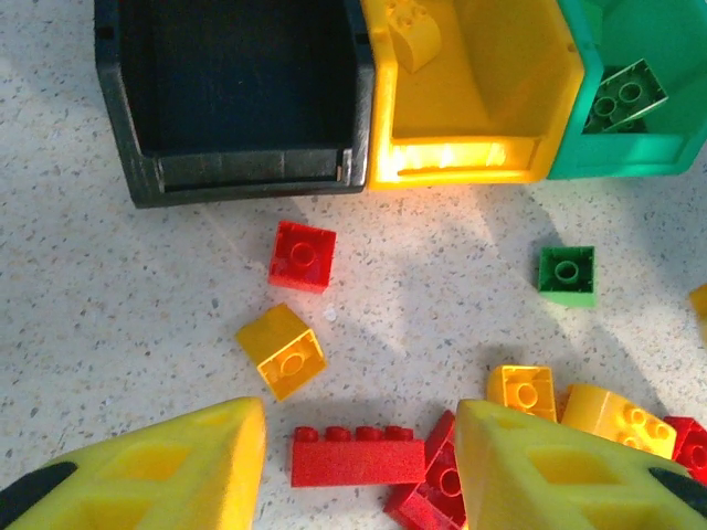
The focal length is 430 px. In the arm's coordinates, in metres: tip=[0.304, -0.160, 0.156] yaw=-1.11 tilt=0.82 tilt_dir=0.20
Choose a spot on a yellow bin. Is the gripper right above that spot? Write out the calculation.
Yellow bin: pixel (479, 76)
Spot straight below the gripper: (288, 412)
Gap right in the image ≈ 0.123 m
Gap up in the image ≈ 0.230 m
Image right, in the arm's axes = (cos(yaw), sin(yaw)) = (cos(-1.11), sin(-1.11)) = (0.445, -0.896)
Image up, in the arm's axes = (-sin(yaw), cos(yaw)) = (0.896, 0.445)
Move = gap right × image right + gap up × image up = 0.123 × (0.445, -0.896) + 0.230 × (0.896, 0.445) = (0.261, -0.008) m
Target = tip + move = (0.304, -0.160) + (0.261, -0.008) = (0.565, -0.168) m
Distance to move = √(0.261² + (-0.008)²) = 0.261 m
Lined up (within 0.02 m)? 0.261 ≥ 0.02, so no
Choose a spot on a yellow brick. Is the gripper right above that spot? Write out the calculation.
Yellow brick: pixel (281, 345)
Spot straight below the gripper: (288, 412)
Gap right in the image ≈ -0.008 m
Gap up in the image ≈ 0.031 m
Image right, in the arm's axes = (cos(yaw), sin(yaw)) = (cos(-1.11), sin(-1.11)) = (0.445, -0.896)
Image up, in the arm's axes = (-sin(yaw), cos(yaw)) = (0.896, 0.445)
Move = gap right × image right + gap up × image up = -0.008 × (0.445, -0.896) + 0.031 × (0.896, 0.445) = (0.024, 0.021) m
Target = tip + move = (0.304, -0.160) + (0.024, 0.021) = (0.328, -0.139) m
Distance to move = √(0.024² + 0.021²) = 0.032 m
Lined up (within 0.02 m)? 0.032 ≥ 0.02, so no
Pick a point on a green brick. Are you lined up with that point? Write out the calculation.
Green brick: pixel (566, 281)
Spot straight below the gripper: (288, 412)
Gap right in the image ≈ 0.166 m
Gap up in the image ≈ 0.078 m
Image right, in the arm's axes = (cos(yaw), sin(yaw)) = (cos(-1.11), sin(-1.11)) = (0.445, -0.896)
Image up, in the arm's axes = (-sin(yaw), cos(yaw)) = (0.896, 0.445)
Move = gap right × image right + gap up × image up = 0.166 × (0.445, -0.896) + 0.078 × (0.896, 0.445) = (0.144, -0.114) m
Target = tip + move = (0.304, -0.160) + (0.144, -0.114) = (0.448, -0.274) m
Distance to move = √(0.144² + (-0.114)²) = 0.184 m
Lined up (within 0.02 m)? 0.184 ≥ 0.02, so no
